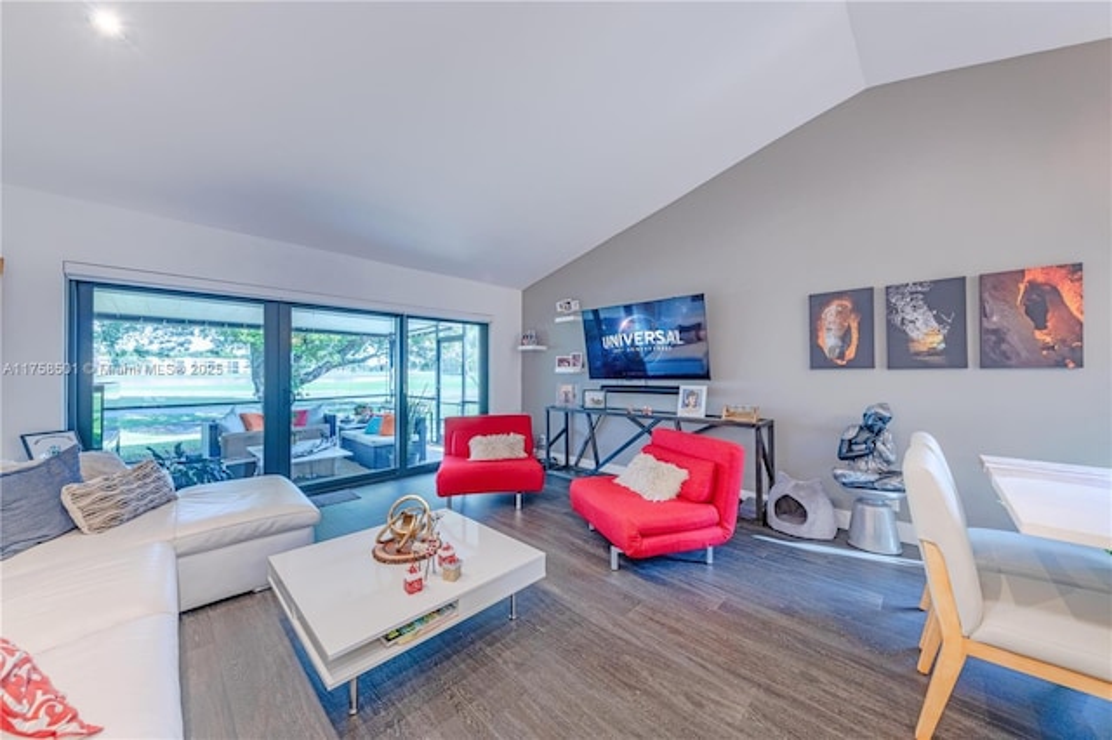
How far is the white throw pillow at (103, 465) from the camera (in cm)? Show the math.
Edge pixels: (81, 474), (126, 463)
Actual size ≈ 27.2 cm
Size in pixels = sqrt((126 - 81)^2 + (474 - 463)^2) = 46 px
Focal length ≈ 400 px
Distance = focal length * actual size / size in pixels = 400 * 27.2 / 46 = 236.5 cm
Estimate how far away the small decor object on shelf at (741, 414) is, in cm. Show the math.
Edge pixels: (722, 413), (760, 414)
Actual size ≈ 32.5 cm
Size in pixels = sqrt((760 - 722)^2 + (414 - 413)^2) = 38 px
Distance = focal length * actual size / size in pixels = 400 * 32.5 / 38 = 342.1 cm
